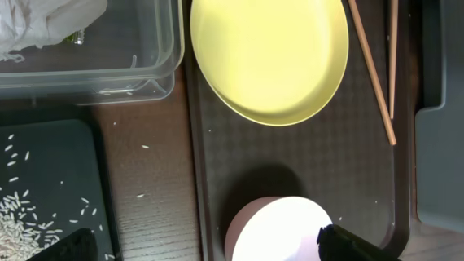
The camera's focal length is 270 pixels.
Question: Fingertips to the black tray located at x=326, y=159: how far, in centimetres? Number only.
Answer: 27.2

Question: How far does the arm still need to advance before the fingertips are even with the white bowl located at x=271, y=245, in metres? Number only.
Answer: 0.141

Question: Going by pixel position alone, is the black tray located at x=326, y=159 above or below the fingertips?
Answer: above

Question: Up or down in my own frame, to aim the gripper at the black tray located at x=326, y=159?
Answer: down

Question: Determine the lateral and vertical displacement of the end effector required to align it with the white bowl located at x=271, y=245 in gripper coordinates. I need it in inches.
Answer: right by 2.8, then down by 5.9

